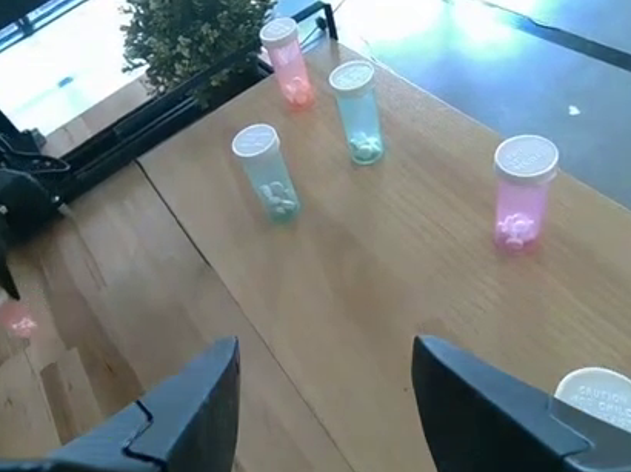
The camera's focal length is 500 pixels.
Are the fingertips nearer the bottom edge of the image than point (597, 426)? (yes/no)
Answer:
no
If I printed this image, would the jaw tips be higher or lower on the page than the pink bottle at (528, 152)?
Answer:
lower
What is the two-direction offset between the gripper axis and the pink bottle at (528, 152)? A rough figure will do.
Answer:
right by 97 mm, then up by 27 mm
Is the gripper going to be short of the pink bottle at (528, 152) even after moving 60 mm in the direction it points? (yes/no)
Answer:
yes
